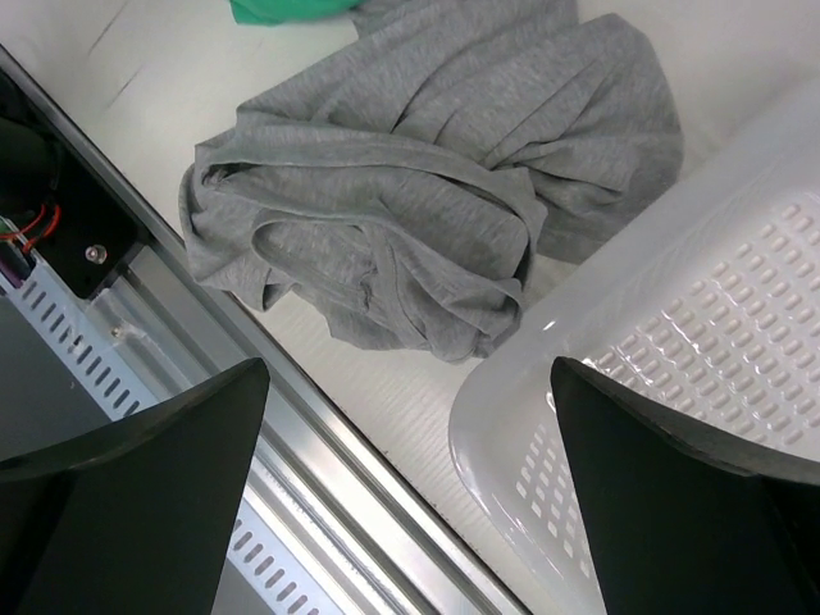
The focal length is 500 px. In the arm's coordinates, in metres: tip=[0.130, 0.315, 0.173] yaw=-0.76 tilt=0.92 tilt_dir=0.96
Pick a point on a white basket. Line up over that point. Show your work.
White basket: pixel (693, 308)
Going straight down, the gripper lands at: (452, 352)
Offset right in the image: about 0.134 m
Offset up in the image: about 0.024 m
Image right, in the arm's axes = (cos(yaw), sin(yaw)) = (cos(-0.76), sin(-0.76)) = (0.725, -0.689)
Image up, in the arm's axes = (-sin(yaw), cos(yaw)) = (0.689, 0.725)
Move = offset right * image right + offset up * image up = 0.134 * (0.725, -0.689) + 0.024 * (0.689, 0.725) = (0.114, -0.075) m
Goal = tip + move = (0.130, 0.315) + (0.114, -0.075) = (0.244, 0.240) m
Distance to move = sqrt(0.114^2 + (-0.075)^2) = 0.136 m
Lined up before the move (within 0.02 m)? 0.136 >= 0.02, so no
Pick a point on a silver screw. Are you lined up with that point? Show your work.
Silver screw: pixel (95, 253)
Going straight down, the gripper lands at: (452, 352)
Offset right in the image: about -0.251 m
Offset up in the image: about 0.065 m
Image right, in the arm's axes = (cos(yaw), sin(yaw)) = (cos(-0.76), sin(-0.76)) = (0.725, -0.689)
Image up, in the arm's axes = (-sin(yaw), cos(yaw)) = (0.689, 0.725)
Move = offset right * image right + offset up * image up = -0.251 * (0.725, -0.689) + 0.065 * (0.689, 0.725) = (-0.137, 0.220) m
Goal = tip + move = (0.130, 0.315) + (-0.137, 0.220) = (-0.007, 0.535) m
Distance to move = sqrt((-0.137)^2 + 0.220^2) = 0.259 m
Lined up (within 0.02 m)? 0.259 >= 0.02, so no
